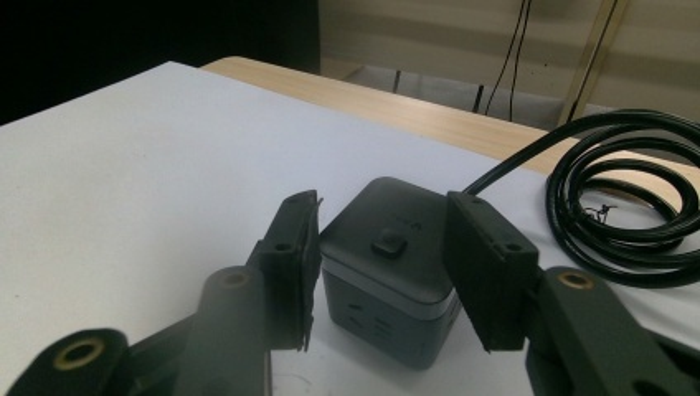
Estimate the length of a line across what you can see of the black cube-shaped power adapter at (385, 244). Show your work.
Physical span ~ 8.5 cm
Edge pixels: (377, 179), (400, 359)
Span in pixels = sqrt((400 - 377)**2 + (359 - 179)**2) = 181 px
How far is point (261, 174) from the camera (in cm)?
28.6
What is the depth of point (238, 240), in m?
0.234
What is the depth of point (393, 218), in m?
0.160
